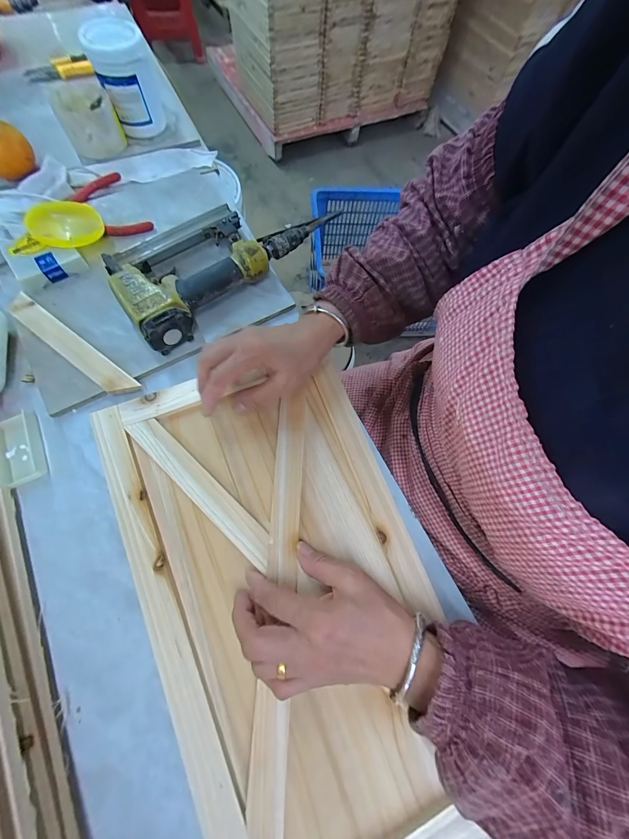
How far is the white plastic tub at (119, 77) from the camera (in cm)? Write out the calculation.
Edges: (95, 17), (156, 136)
True span ≈ 20.0 cm
Span in the image = sqrt((156 - 95)^2 + (136 - 17)^2) = 134 px
Focal length ≈ 300 px
Depth = focal length * true span / span in the image = 300 * 20.0 / 134 = 44.8 cm
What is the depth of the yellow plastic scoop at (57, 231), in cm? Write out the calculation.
Edges: (12, 244), (104, 235)
True span ≈ 11.8 cm
Span in the image = sqrt((104 - 12)^2 + (244 - 235)^2) = 92 px
Depth = focal length * true span / span in the image = 300 * 11.8 / 92 = 38.5 cm
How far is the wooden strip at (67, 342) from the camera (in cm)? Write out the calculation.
Edges: (13, 301), (129, 391)
True span ≈ 16.6 cm
Span in the image = sqrt((129 - 13)^2 + (391 - 301)^2) = 147 px
Depth = focal length * true span / span in the image = 300 * 16.6 / 147 = 33.9 cm
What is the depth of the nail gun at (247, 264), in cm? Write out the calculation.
Edges: (103, 259), (340, 214)
True span ≈ 30.0 cm
Span in the image = sqrt((340 - 103)^2 + (259 - 214)^2) = 241 px
Depth = focal length * true span / span in the image = 300 * 30.0 / 241 = 37.3 cm
